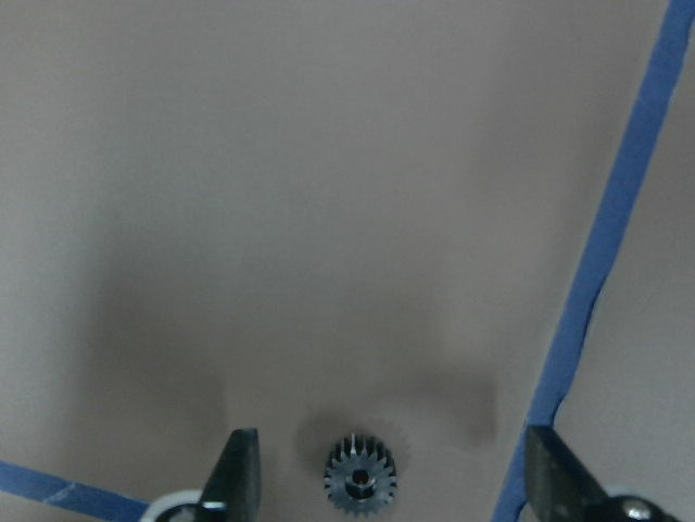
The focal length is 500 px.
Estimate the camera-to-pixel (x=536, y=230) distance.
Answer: Approx. 6.0 inches
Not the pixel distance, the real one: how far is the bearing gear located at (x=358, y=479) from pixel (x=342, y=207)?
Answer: Approx. 3.3 inches
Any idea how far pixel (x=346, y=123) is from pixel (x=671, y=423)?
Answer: Approx. 5.5 inches
